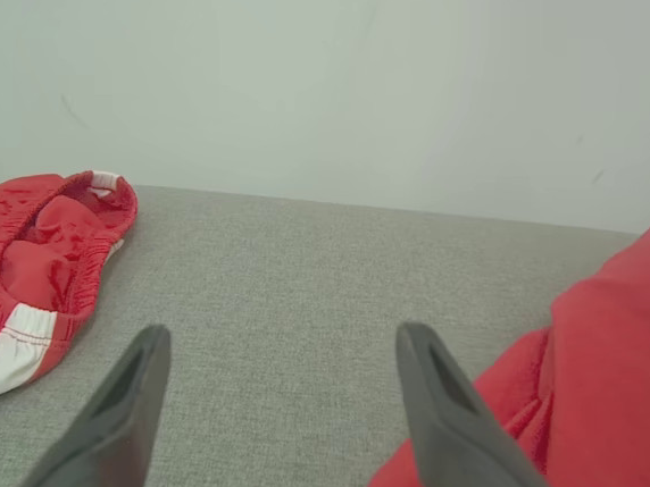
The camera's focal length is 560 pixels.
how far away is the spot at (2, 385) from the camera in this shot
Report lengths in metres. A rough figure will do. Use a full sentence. The range from the camera to the spot at (2, 385) is 0.22 m.
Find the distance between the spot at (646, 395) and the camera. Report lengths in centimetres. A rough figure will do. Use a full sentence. From where the picture was taken, the spot at (646, 395) is about 20 cm away.
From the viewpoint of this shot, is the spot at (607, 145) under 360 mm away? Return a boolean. False
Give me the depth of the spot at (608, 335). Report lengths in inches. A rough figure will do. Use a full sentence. The spot at (608, 335) appears at a camera distance of 9 in.
